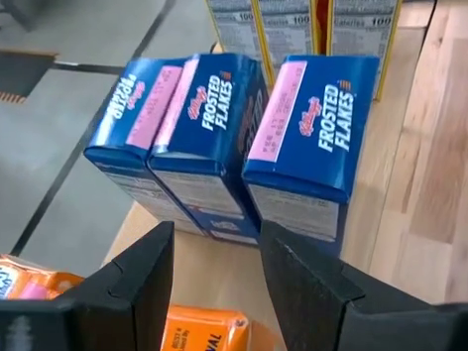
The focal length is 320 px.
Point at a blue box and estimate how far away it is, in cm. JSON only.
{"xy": [118, 148], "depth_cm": 16.3}
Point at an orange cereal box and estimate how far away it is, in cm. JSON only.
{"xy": [17, 281], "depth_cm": 14.8}
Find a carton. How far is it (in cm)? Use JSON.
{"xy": [361, 20], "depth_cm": 20.5}
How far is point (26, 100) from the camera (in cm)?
237.8
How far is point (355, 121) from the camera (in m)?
0.127
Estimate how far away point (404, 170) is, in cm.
37.1
